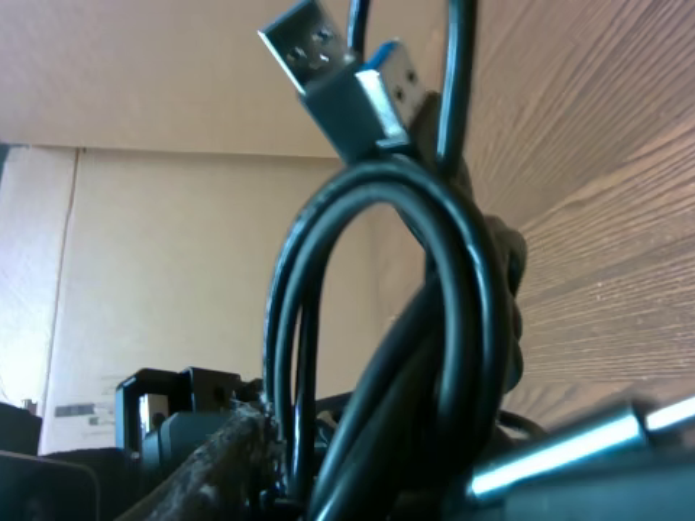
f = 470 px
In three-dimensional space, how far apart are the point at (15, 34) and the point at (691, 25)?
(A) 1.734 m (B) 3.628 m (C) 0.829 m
C

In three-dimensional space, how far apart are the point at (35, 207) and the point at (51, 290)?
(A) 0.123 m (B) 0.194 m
B

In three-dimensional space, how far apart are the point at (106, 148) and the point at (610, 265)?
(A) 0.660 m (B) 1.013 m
B

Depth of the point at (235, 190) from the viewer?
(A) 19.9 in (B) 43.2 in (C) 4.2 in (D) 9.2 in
B

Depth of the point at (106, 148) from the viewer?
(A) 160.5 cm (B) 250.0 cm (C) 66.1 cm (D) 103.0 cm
D

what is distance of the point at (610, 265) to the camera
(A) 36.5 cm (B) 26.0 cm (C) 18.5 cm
A

